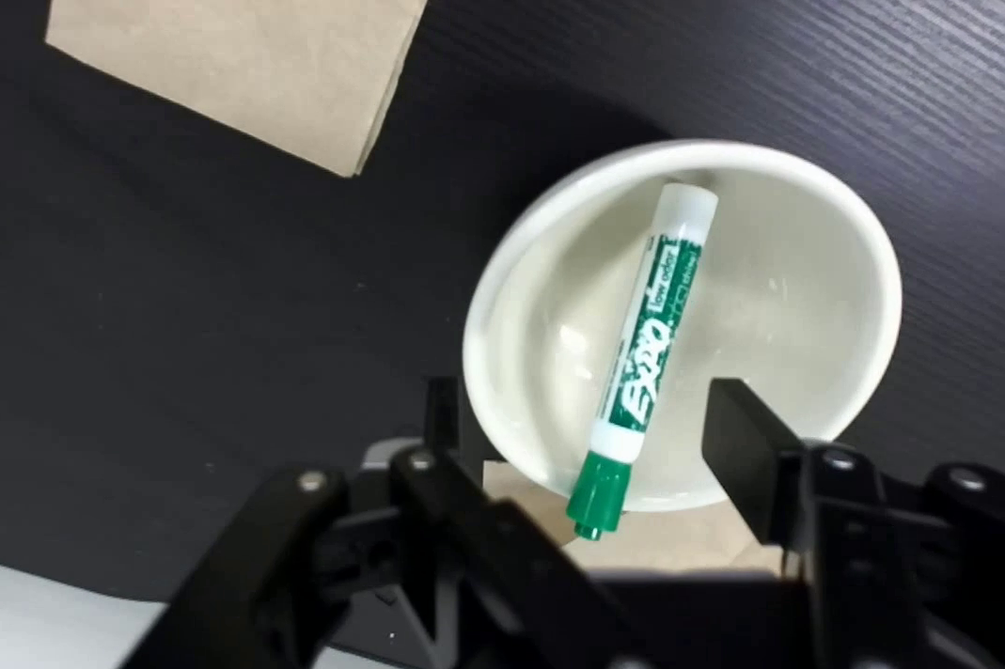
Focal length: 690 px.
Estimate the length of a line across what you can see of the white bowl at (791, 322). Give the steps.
Physical size ≈ 12.5 cm
Edge pixels: (482, 426), (872, 213)
Size in pixels = √((872 - 482)² + (426 - 213)²) = 444 px
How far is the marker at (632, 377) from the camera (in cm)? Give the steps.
Physical size ≈ 11.4 cm
Edge pixels: (584, 536), (692, 186)
Size in pixels = √((692 - 584)² + (536 - 186)²) = 366 px
Depth = focal length · physical size / size in pixels = 690 · 11.4 / 366 = 21.5 cm
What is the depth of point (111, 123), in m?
0.229
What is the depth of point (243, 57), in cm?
21.9
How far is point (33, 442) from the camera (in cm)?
29.8
